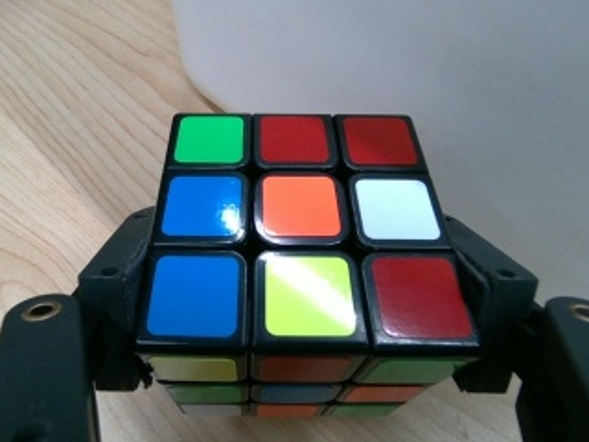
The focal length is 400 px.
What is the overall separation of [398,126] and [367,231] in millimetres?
36

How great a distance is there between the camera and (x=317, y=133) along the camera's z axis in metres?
0.099

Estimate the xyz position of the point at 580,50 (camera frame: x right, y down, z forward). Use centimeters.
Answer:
(5.4, -3.3, 8.2)

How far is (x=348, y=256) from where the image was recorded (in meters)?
0.081

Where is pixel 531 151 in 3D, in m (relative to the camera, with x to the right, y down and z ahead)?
(0.056, -0.017, 0.101)

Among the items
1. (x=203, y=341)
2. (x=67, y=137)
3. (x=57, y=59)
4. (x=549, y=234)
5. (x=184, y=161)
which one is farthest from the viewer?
(x=57, y=59)

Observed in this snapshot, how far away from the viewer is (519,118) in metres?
0.098

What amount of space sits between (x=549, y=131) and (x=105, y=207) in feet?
0.513

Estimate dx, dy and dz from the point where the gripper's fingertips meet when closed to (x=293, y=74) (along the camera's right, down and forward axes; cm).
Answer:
(0.2, -5.9, 2.6)

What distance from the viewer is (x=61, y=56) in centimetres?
22.1

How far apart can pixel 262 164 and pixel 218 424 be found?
0.284 feet

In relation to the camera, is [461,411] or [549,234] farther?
[461,411]

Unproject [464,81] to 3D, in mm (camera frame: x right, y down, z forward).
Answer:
(41, -34, 101)

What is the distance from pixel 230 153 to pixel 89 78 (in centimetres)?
16.8

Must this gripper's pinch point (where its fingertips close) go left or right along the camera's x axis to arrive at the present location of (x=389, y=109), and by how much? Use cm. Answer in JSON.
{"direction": "right", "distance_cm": 2.9}

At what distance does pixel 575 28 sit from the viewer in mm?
81

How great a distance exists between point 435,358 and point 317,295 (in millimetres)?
23

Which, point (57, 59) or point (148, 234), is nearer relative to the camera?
point (148, 234)

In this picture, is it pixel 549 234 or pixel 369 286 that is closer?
pixel 369 286

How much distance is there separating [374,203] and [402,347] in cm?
3.1

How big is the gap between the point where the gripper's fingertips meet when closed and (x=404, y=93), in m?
0.055

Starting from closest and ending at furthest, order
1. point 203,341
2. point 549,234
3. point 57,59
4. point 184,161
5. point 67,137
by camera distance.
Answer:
1. point 203,341
2. point 184,161
3. point 549,234
4. point 67,137
5. point 57,59

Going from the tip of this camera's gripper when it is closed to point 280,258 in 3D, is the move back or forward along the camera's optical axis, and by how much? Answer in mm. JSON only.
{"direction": "back", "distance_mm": 33}

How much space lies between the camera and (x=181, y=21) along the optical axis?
0.538 ft

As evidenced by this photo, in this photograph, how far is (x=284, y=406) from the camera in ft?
0.323

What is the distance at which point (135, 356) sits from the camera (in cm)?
7.4

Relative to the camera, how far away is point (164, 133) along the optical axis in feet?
0.639
